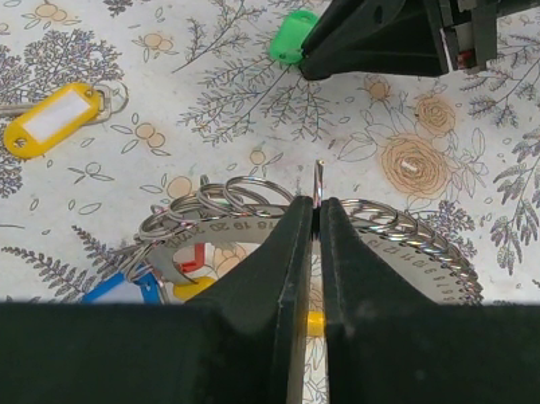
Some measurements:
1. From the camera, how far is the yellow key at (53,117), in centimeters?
25.1 cm.
